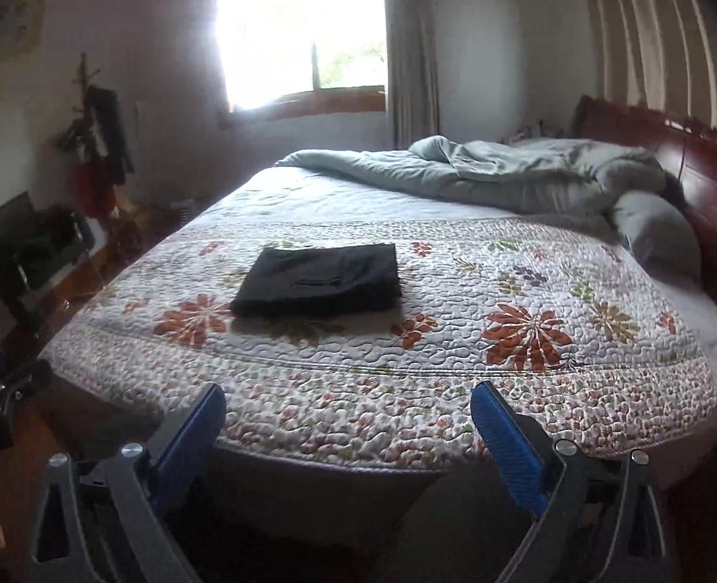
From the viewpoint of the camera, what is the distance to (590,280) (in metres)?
0.551

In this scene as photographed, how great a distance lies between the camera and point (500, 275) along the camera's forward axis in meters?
0.611

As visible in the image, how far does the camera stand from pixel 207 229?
97.0 centimetres

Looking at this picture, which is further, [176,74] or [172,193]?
[172,193]

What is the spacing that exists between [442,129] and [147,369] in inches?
89.03

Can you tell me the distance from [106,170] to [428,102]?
240.0cm

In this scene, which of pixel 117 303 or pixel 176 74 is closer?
pixel 117 303

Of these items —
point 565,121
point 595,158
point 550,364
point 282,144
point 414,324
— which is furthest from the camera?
point 282,144

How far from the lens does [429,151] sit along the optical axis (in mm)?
1356

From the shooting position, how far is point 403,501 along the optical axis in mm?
270

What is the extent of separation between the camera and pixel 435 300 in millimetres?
546

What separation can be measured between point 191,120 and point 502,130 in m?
2.619

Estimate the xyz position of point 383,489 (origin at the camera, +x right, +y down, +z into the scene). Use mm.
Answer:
(29, 209, 277)

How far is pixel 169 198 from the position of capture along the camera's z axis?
2.511 meters

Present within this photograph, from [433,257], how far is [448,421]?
1.438ft

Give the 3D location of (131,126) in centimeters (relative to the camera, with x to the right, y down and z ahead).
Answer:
(-212.4, -158.0, 198.7)

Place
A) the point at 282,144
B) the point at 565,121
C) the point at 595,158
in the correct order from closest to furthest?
the point at 595,158 → the point at 565,121 → the point at 282,144

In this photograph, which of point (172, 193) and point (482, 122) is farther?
point (172, 193)

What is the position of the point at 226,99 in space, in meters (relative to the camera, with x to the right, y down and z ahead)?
(-1.096, -1.636, 2.049)

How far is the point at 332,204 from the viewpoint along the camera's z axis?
3.633ft

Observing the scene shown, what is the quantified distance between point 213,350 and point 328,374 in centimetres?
20.5

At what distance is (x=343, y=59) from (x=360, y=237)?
2.032m

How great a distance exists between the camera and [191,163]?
2339 millimetres
